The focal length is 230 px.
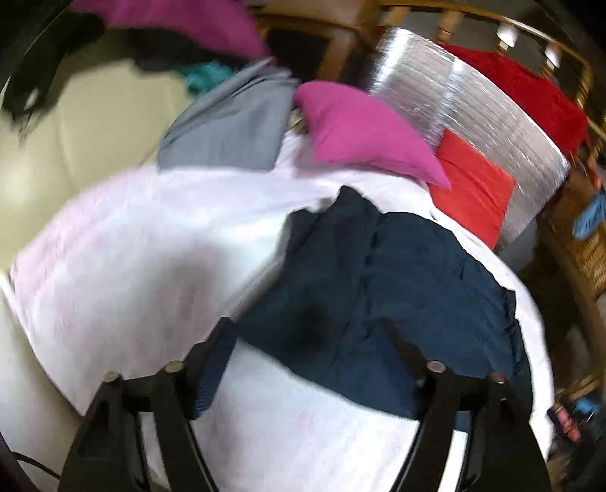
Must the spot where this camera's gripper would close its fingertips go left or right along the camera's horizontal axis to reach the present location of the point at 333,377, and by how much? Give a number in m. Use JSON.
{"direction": "right", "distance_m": 0.028}

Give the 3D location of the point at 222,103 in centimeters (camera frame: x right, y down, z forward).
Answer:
(-18.1, -34.4, 40.8)

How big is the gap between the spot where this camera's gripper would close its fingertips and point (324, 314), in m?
0.078

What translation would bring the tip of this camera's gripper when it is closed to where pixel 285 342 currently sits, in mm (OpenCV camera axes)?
(-15, 38, 61)

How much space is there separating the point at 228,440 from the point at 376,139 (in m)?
0.527

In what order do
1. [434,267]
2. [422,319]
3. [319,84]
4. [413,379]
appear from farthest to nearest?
1. [319,84]
2. [434,267]
3. [422,319]
4. [413,379]

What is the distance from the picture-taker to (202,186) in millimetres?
358

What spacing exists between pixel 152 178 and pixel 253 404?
38.9cm

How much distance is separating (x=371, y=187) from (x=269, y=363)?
0.449 meters

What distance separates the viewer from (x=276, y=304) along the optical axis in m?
0.198

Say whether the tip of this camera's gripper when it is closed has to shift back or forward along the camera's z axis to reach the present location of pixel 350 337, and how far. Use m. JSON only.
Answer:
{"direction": "forward", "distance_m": 0.072}

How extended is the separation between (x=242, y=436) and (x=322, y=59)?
3.097 feet

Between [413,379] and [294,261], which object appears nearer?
[413,379]

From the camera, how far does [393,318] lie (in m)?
0.219

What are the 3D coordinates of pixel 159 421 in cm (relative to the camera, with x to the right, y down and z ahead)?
(-4.1, 4.6, 4.4)

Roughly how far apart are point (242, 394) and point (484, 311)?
0.367 metres

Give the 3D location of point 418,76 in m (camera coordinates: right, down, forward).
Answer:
(0.447, -0.708, 0.611)

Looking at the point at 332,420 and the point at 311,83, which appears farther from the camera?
the point at 311,83

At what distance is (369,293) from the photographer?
23.0cm

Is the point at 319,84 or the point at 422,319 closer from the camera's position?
the point at 422,319

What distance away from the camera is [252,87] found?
1.477 ft

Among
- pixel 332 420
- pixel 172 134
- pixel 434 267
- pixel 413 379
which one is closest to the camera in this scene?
pixel 413 379

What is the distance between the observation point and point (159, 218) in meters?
0.279

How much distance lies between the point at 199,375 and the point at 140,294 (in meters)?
0.195

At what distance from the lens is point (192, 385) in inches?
2.47

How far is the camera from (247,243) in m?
0.298

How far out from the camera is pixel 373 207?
1.117 ft
